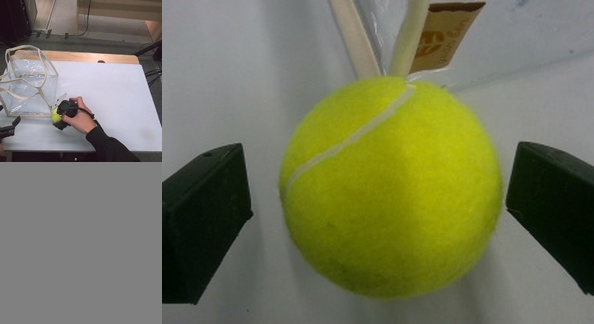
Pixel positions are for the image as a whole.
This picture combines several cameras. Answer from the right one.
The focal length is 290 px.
Query: the yellow-green tennis ball near (392, 189) how wide
Measure in m.
Result: 0.052
Query: From where the camera stands, is the small brown tag near (443, 30) or the yellow-green tennis ball near (392, 189) closer?
Result: yellow-green tennis ball
